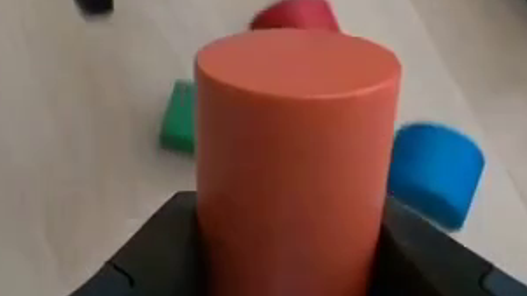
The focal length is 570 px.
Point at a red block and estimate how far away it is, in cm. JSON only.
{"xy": [302, 11], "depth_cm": 23.2}
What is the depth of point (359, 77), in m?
0.07
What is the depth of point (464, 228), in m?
0.23
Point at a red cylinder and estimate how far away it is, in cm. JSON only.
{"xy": [298, 86], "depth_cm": 7.1}
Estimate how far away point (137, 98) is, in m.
0.22
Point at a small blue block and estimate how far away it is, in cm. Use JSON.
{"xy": [438, 160], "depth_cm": 21.6}
